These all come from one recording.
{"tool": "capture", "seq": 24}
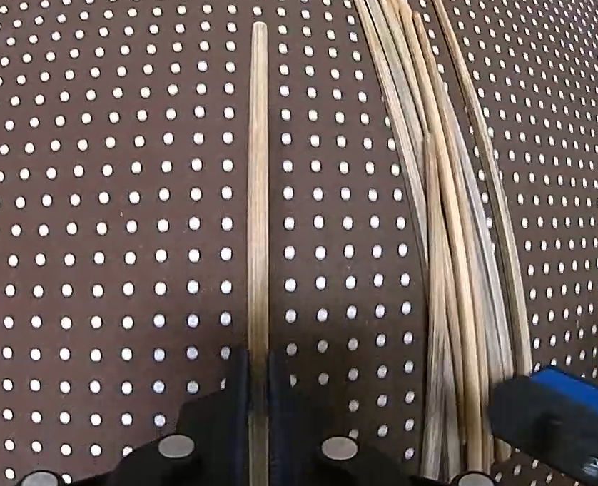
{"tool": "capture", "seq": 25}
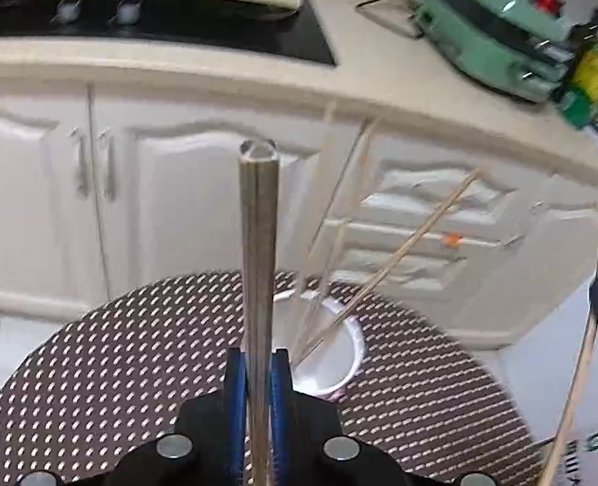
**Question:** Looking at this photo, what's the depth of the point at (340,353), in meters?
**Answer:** 0.312 metres

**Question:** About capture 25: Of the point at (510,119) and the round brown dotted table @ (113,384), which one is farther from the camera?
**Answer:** the point at (510,119)

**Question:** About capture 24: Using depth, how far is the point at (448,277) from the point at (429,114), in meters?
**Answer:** 0.071 metres

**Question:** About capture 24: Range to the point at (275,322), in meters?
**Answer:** 0.149 metres

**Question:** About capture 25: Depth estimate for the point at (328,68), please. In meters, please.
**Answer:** 0.632 metres

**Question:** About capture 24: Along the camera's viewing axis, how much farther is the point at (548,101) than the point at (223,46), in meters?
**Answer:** 0.040 metres

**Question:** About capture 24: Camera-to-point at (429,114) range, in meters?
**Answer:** 0.182 metres

